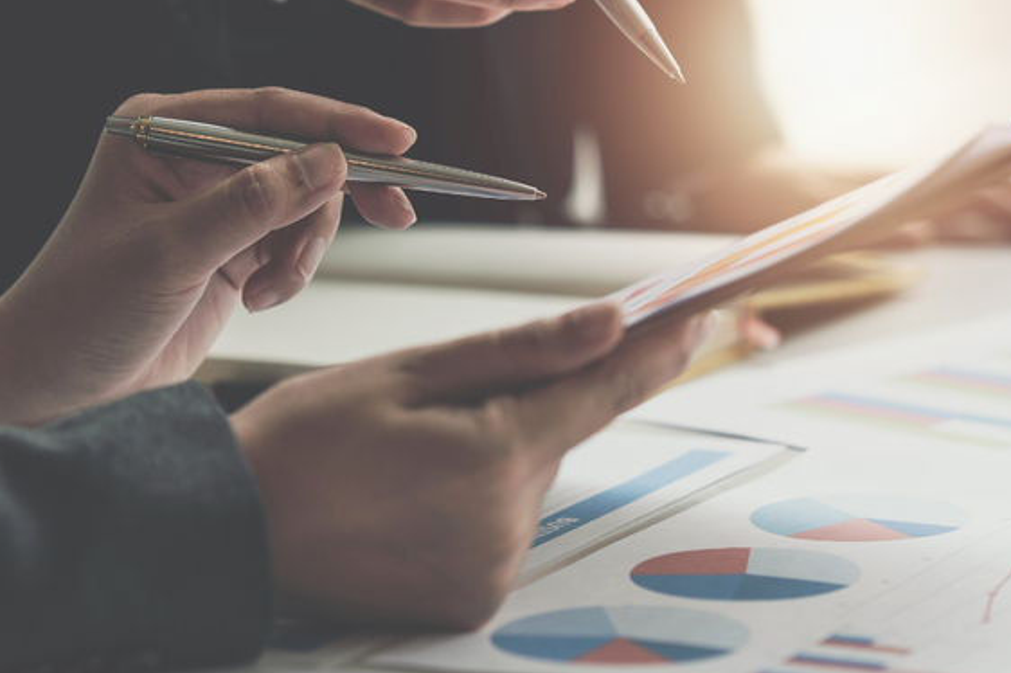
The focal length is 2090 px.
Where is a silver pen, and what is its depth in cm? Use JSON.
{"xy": [265, 148], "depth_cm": 63.8}
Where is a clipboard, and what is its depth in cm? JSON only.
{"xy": [898, 195], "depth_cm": 56.4}
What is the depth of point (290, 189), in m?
0.62
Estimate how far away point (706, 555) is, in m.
0.62
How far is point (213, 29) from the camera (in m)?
0.79
